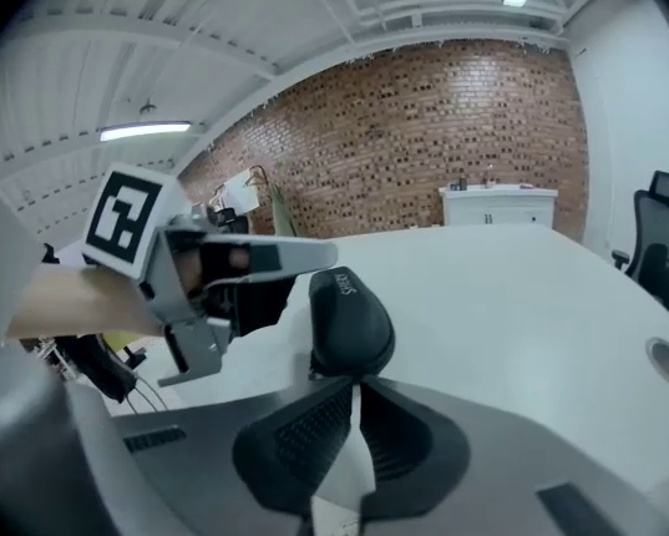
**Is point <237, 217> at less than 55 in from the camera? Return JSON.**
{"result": false}

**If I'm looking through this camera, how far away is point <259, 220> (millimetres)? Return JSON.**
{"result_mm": 2814}

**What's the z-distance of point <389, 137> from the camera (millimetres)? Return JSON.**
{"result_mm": 1740}

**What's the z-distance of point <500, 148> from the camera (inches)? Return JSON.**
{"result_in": 51.6}

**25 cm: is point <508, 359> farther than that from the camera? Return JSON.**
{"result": false}

